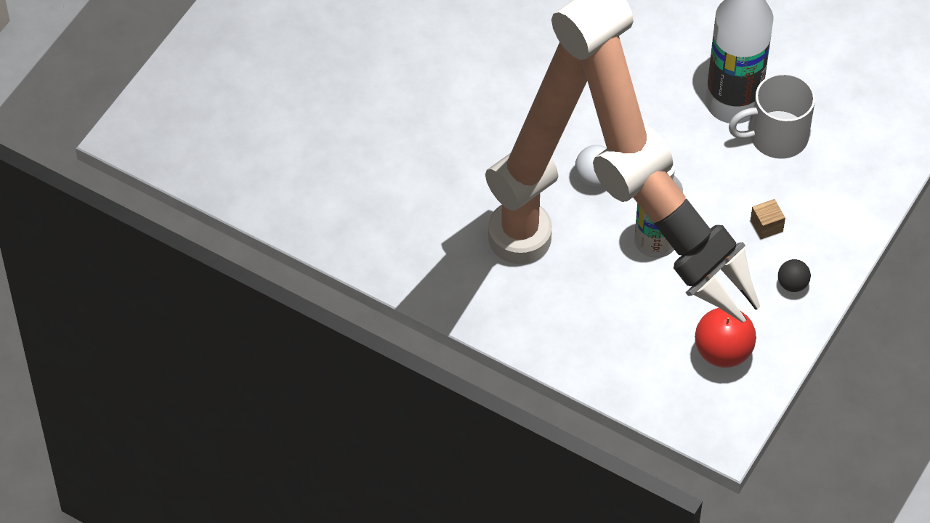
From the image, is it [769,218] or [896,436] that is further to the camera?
[896,436]

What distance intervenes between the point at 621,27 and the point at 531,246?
56.0cm

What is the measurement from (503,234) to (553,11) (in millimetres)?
403

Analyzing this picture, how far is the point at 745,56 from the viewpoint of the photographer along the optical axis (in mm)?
3940

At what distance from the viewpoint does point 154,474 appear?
4.31 m

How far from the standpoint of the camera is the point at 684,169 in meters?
4.03

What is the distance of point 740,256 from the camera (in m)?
3.53

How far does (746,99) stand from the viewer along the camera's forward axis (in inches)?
158.42

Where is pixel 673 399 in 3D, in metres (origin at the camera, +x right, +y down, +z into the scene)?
(0.266, 0.176, 3.831)

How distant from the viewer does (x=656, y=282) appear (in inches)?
154.63

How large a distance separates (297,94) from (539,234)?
0.41 metres

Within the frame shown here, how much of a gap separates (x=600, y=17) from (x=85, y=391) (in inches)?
45.53

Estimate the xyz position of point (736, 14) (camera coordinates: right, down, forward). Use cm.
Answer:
(35.2, -32.0, 389.5)

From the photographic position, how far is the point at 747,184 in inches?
157.98

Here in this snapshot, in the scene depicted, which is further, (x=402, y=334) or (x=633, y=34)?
(x=402, y=334)

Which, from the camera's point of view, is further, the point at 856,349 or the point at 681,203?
the point at 856,349

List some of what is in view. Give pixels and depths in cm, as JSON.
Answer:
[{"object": "cube", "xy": [767, 219], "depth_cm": 394.3}, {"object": "mug", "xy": [779, 116], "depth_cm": 406.9}]

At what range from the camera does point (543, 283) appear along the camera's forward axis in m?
3.93
